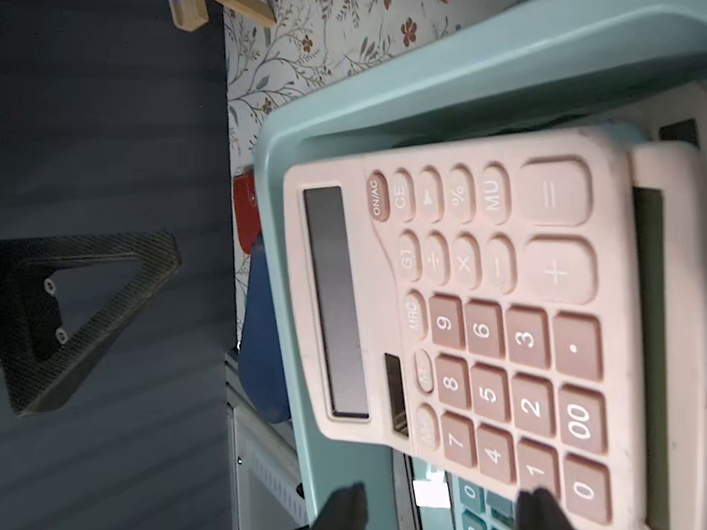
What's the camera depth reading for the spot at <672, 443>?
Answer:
4.8 inches
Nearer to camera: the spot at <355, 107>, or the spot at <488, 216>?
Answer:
The spot at <488, 216>
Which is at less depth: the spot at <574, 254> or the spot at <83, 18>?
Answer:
The spot at <574, 254>
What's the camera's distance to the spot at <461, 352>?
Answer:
6.8 inches
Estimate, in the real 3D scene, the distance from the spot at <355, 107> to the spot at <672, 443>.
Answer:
5.5 inches
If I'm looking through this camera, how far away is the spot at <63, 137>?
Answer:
20.9 inches
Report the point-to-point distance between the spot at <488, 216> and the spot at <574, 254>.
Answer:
1.2 inches
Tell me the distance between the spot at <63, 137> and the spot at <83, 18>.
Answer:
4.2 inches
